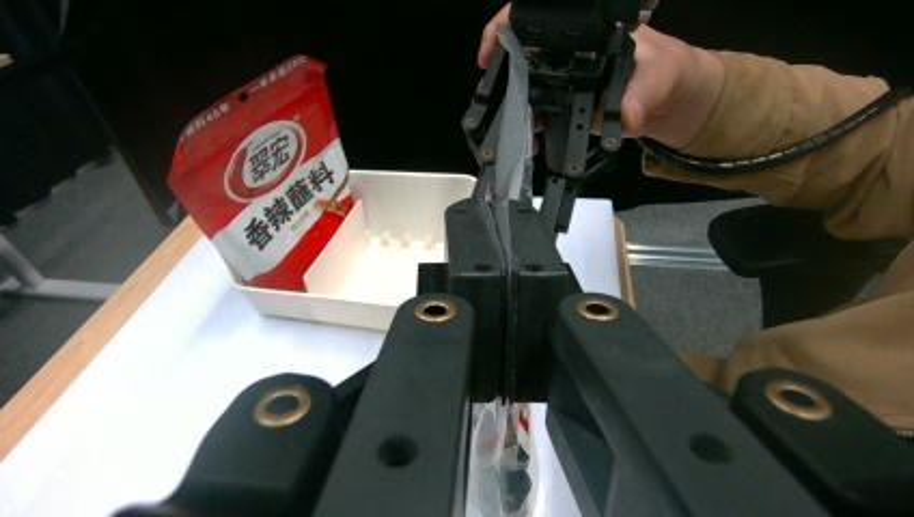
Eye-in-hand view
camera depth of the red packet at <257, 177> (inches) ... 15.7
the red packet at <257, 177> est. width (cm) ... 14.9
